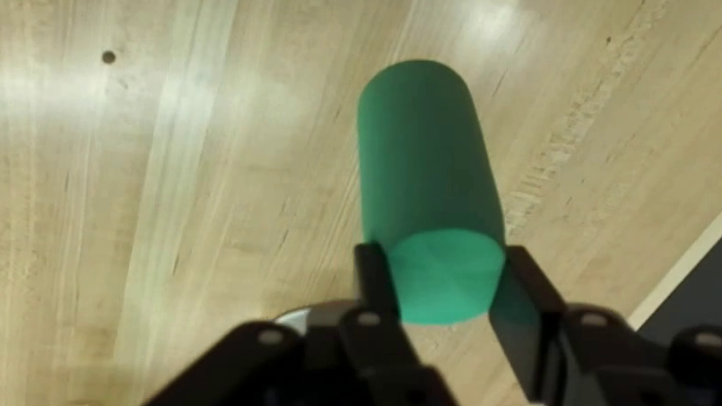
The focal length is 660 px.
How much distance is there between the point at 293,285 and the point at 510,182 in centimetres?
15.5

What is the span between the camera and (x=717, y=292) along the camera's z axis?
210.8cm

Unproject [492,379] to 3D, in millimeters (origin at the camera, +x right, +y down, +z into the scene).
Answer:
(106, 144, 536)

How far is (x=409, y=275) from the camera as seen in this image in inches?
6.46

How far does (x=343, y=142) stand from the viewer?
14.61 inches

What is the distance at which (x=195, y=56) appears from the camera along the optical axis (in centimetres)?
32.4

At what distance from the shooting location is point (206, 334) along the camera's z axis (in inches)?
17.83

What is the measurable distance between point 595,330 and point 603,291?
385 millimetres

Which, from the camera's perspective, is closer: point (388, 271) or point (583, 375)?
point (583, 375)

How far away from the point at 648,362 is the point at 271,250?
12.40 inches

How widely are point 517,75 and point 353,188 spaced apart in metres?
0.112

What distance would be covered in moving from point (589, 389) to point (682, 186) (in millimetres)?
368

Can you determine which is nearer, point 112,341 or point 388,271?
point 388,271

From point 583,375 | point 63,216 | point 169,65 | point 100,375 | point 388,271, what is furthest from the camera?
point 100,375

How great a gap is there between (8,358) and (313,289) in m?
0.213

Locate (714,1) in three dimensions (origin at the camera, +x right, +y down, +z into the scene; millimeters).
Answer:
(181, -103, 351)

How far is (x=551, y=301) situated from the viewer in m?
0.139

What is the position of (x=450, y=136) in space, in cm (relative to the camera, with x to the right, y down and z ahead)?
(2.5, -1.8, 18.4)

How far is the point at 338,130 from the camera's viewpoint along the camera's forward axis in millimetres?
365

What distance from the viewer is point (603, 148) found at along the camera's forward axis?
400 millimetres

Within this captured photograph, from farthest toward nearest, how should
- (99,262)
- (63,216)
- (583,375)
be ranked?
(99,262) → (63,216) → (583,375)

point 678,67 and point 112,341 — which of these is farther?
point 112,341

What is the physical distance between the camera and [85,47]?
0.311m
